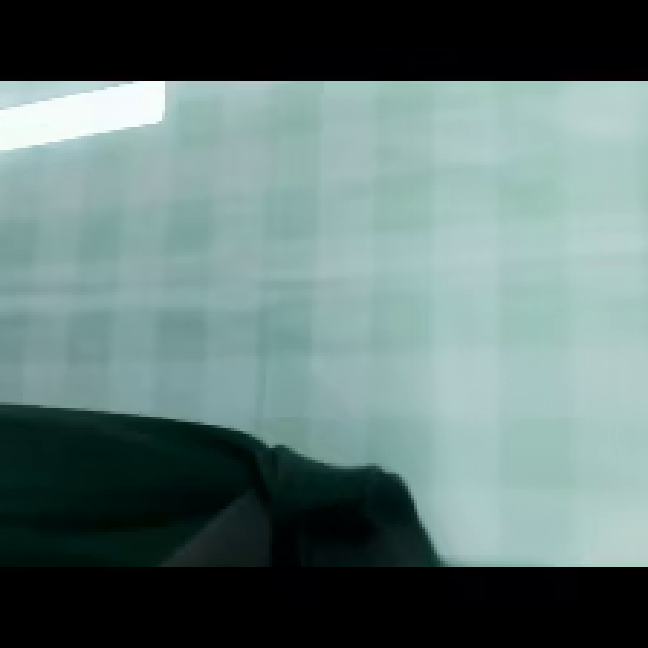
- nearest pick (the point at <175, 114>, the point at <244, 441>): point at <244, 441>
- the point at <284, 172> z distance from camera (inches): 19.5
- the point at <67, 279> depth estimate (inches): 21.3
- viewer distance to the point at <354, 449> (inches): 17.0
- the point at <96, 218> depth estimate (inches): 21.4
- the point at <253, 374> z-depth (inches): 18.3
